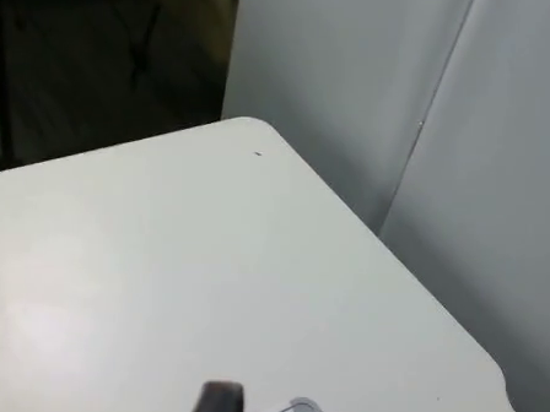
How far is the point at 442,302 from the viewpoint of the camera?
94.2 cm

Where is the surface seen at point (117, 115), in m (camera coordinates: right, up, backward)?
(-0.474, 0.272, -2.244)

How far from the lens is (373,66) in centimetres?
94.5

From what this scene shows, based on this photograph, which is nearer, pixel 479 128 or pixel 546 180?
pixel 546 180

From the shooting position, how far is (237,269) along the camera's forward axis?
2.757ft

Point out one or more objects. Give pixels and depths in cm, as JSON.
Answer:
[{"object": "white table", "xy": [156, 265], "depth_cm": 81.7}]

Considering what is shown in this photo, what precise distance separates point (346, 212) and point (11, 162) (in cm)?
93.6

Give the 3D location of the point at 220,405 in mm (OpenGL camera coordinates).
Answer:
(-8, -28, -103)

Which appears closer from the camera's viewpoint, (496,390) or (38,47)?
(496,390)

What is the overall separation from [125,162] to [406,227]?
1.203 feet

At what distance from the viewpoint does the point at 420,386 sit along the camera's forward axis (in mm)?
773

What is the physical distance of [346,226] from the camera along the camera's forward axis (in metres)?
0.936

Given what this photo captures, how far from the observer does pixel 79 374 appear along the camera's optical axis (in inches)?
27.30

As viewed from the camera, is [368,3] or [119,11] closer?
[368,3]

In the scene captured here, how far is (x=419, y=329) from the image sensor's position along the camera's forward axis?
32.84 inches

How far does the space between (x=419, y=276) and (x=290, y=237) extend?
18.7cm

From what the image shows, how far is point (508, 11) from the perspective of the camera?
0.767 m

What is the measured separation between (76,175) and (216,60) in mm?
1071
